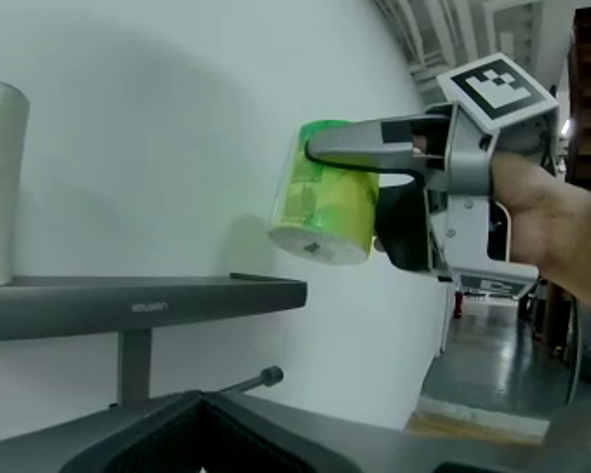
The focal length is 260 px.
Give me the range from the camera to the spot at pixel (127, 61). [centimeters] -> approximately 17.6 centimeters
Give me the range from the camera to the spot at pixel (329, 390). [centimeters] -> approximately 44.7 centimeters
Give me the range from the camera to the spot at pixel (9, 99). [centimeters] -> approximately 6.9 centimeters
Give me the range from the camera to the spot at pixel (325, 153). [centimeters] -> approximately 20.3 centimeters
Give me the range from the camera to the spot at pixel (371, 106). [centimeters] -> approximately 68.3 centimeters
